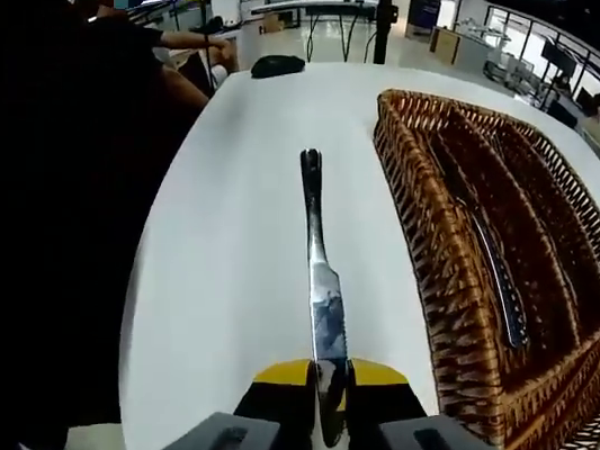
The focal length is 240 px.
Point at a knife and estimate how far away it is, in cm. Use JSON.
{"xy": [332, 368], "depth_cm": 10.9}
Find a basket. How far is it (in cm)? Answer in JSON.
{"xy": [483, 374], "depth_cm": 7.5}
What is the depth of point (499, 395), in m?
0.065
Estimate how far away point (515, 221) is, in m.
0.136
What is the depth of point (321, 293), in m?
0.136
